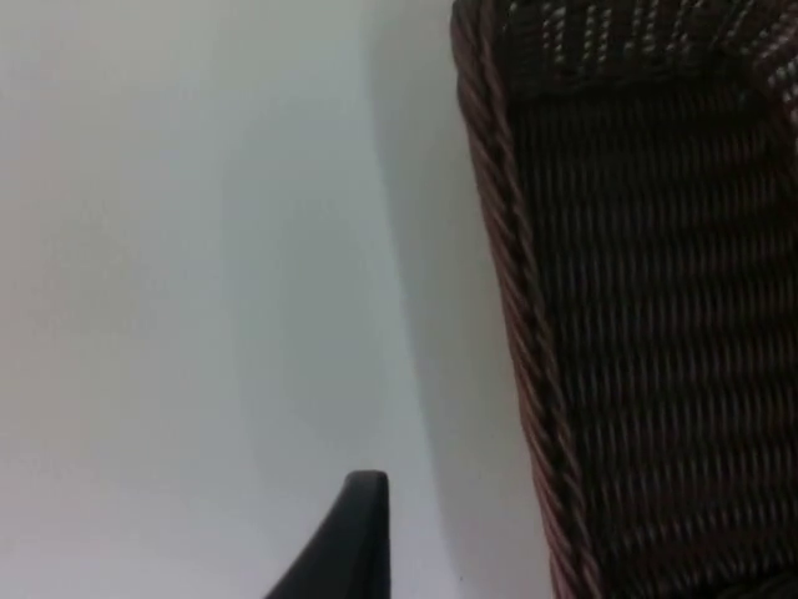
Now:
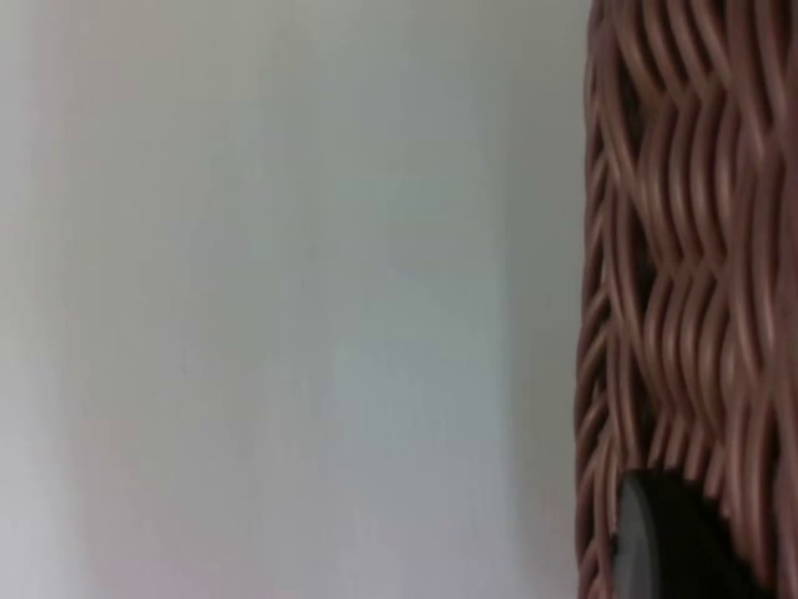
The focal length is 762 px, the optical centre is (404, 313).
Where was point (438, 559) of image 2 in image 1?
out of view
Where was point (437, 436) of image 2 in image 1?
out of view
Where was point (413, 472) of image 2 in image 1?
out of view
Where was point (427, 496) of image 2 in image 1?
out of view
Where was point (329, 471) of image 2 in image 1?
out of view
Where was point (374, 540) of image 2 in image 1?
out of view
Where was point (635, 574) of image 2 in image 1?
on the gripper
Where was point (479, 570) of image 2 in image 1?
out of view
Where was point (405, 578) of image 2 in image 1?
out of view
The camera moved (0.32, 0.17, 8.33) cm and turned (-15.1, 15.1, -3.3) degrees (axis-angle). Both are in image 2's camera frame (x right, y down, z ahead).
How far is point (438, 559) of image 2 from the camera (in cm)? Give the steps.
In image 1: out of view, so can't triangulate
Depth: about 27.7 cm
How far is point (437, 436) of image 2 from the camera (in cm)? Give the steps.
In image 1: out of view, so can't triangulate
Depth: about 27.4 cm
